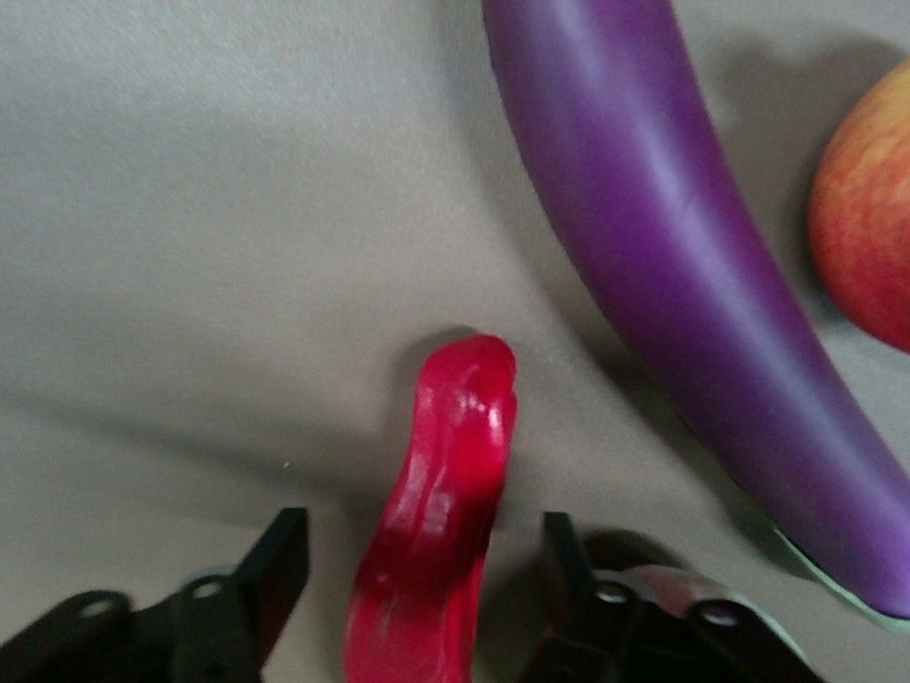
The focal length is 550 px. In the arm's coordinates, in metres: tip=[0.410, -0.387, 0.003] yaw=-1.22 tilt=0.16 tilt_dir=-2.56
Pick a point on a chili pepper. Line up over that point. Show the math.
Chili pepper: at (434, 541)
Where the gripper would land: (424, 556)
Gap right in the picture: about 0.003 m
Gap up in the picture: about 0.019 m
Picture right, in the arm's axes = (cos(yaw), sin(yaw)) = (cos(-1.22), sin(-1.22)) = (0.344, -0.939)
Picture up, in the arm's axes = (-sin(yaw), cos(yaw)) = (0.939, 0.344)
Move = gap right * picture right + gap up * picture up = 0.003 * (0.344, -0.939) + 0.019 * (0.939, 0.344) = (0.019, 0.004) m
New position = tip + move = (0.410, -0.387) + (0.019, 0.004) = (0.429, -0.383) m
Length of the move = sqrt(0.019^2 + 0.004^2) = 0.019 m
Lined up to begin with (within 0.02 m)? 0.019 < 0.02, so yes
